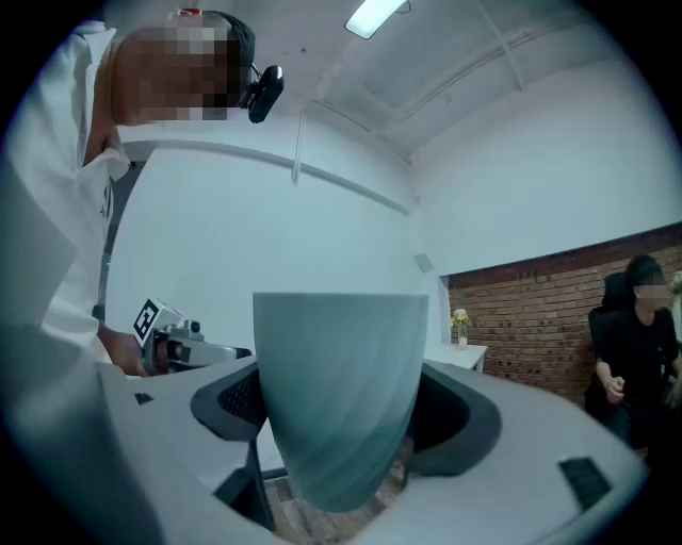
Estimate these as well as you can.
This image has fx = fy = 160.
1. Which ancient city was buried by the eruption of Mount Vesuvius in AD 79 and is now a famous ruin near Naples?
The city was Pompeii.
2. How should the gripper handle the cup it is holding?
Hold it firmly but gently around the sides, so it neither slips nor cracks.
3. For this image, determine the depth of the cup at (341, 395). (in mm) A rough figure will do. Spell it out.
Sixty millimetres
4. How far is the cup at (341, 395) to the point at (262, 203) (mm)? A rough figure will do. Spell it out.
One thousand thirteen millimetres
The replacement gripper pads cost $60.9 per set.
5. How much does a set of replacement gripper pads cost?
$60.9 per set
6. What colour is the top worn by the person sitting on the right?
Black
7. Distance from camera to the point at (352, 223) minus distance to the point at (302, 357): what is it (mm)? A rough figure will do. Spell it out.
One thousand one hundred eighteen millimetres
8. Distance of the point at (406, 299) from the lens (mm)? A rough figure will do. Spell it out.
Sixty-seven millimetres
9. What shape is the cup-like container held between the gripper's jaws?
It is round with a wide, open-looking rim and sides that taper towards the other end.
